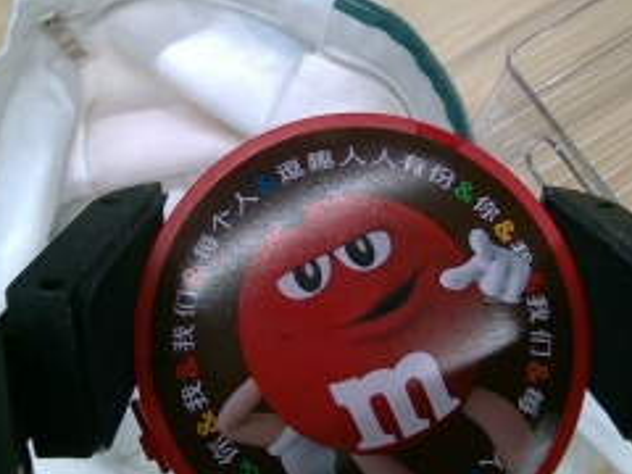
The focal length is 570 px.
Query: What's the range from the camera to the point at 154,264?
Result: 76 millimetres from the camera.
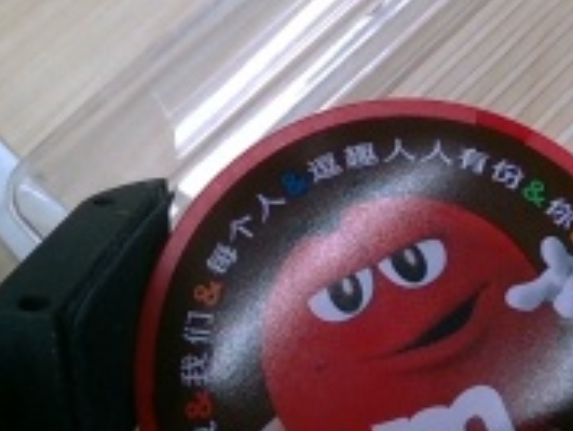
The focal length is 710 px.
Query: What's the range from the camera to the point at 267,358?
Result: 72 millimetres from the camera.
